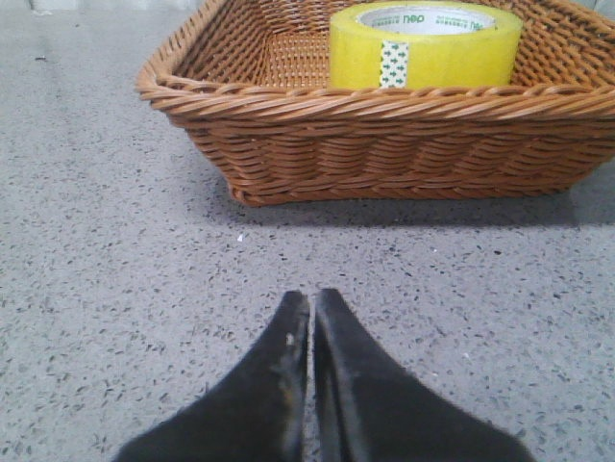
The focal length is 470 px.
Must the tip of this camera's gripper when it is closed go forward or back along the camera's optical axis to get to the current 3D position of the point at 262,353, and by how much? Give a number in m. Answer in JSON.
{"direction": "back", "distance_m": 0.036}

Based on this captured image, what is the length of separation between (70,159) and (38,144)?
0.110ft

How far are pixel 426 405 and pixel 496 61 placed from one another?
23.2cm

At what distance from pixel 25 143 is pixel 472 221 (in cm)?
26.9

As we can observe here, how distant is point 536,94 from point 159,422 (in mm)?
172

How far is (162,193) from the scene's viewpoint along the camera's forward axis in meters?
0.25

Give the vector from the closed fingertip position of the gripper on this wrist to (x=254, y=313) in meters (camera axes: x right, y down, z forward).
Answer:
(-0.020, 0.006, 0.064)

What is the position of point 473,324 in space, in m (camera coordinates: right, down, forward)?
(0.060, 0.041, 0.174)

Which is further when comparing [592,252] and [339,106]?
[592,252]

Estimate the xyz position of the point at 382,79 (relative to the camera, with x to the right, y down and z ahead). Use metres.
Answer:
(0.040, -0.071, 0.256)

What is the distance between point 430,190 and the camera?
0.23 m

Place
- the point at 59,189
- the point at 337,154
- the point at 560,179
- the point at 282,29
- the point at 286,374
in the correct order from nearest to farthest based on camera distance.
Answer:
the point at 286,374 < the point at 337,154 < the point at 560,179 < the point at 59,189 < the point at 282,29

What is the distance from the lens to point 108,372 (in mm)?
159

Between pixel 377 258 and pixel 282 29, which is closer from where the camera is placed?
pixel 377 258

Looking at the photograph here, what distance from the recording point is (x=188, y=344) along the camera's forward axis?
0.17 m

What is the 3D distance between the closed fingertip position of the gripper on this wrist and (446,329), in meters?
0.08

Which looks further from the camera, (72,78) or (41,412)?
(72,78)

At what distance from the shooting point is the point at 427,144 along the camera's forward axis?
0.20 m

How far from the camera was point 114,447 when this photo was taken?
0.456 feet

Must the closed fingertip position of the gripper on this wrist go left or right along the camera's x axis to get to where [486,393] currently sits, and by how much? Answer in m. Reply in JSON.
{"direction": "right", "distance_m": 0.057}

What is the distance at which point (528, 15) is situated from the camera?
33.2cm

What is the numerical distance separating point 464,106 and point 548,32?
0.595 feet

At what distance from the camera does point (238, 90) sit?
180 mm

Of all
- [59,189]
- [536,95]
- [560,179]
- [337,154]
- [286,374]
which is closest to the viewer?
[286,374]

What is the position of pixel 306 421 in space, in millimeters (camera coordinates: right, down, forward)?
(-1, 65, 147)

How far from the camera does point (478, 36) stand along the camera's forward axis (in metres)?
0.25

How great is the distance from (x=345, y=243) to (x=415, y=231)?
3.4 centimetres
